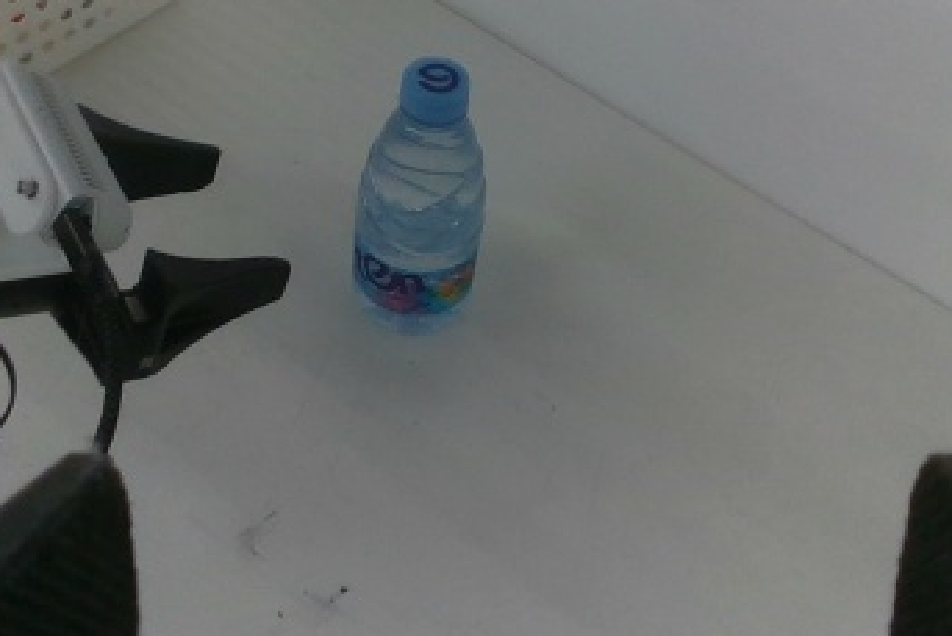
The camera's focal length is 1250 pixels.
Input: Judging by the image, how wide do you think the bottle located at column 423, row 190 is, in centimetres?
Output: 5.9 cm or so.
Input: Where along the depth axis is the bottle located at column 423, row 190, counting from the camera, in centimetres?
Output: About 58.4 cm from the camera.
